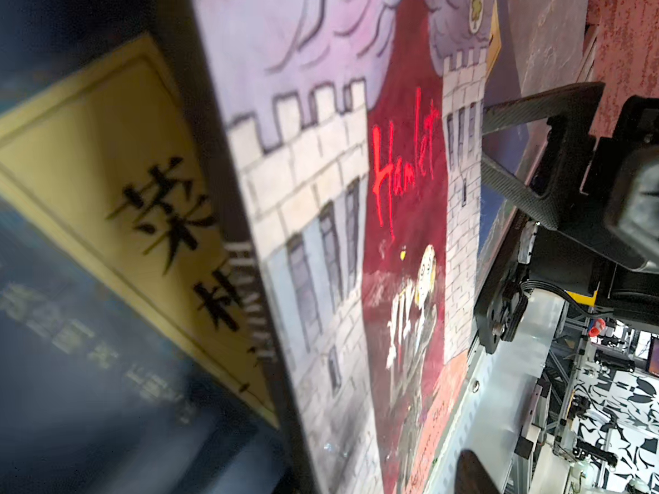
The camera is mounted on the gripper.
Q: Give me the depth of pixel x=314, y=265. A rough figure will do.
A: ~7 centimetres
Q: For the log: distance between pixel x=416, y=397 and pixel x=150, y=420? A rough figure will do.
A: ~9 centimetres
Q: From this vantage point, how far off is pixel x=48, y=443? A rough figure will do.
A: ~7 centimetres
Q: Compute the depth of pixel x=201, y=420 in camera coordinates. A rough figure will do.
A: ~9 centimetres
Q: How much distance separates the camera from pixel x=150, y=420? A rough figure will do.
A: ~8 centimetres
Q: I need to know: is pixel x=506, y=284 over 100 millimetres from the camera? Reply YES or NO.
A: YES
